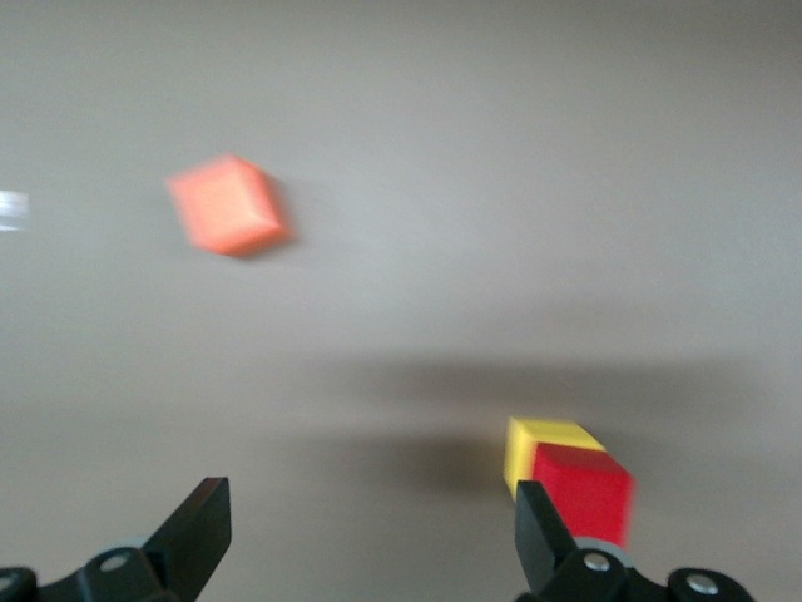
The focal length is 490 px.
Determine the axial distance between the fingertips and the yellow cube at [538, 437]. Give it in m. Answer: 0.167 m
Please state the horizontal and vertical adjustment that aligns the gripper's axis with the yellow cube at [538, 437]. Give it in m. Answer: 0.102 m to the right, 0.043 m down
